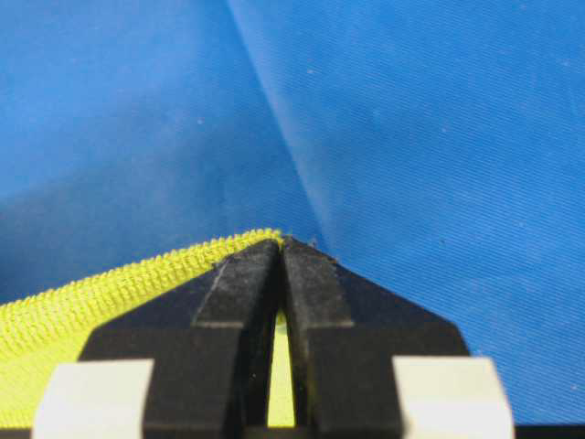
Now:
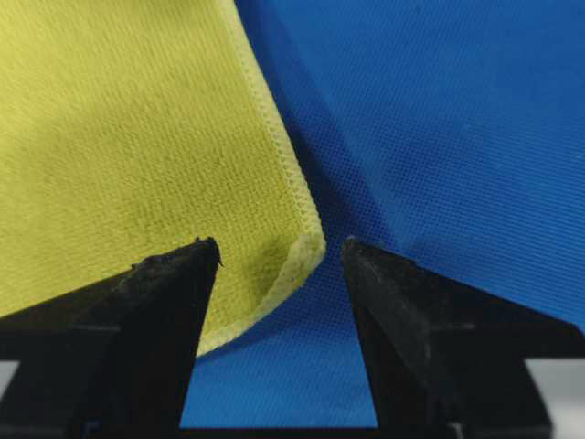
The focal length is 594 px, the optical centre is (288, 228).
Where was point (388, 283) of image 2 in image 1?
on the gripper
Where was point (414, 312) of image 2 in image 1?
on the gripper
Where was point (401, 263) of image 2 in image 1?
on the gripper
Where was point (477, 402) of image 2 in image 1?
on the gripper
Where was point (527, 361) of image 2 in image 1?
on the gripper
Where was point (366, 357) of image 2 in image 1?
on the gripper
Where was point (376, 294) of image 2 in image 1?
on the gripper
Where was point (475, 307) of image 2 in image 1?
on the gripper
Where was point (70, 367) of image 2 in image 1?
on the gripper
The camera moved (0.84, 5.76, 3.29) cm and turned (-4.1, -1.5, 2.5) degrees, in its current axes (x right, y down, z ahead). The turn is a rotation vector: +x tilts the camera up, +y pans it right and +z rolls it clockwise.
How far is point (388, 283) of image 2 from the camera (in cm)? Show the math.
In image 1: it moves with the camera, so can't triangulate
Estimated depth ~ 10.9 cm
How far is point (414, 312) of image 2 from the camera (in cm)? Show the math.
In image 1: it moves with the camera, so can't triangulate
Estimated depth ~ 9.4 cm
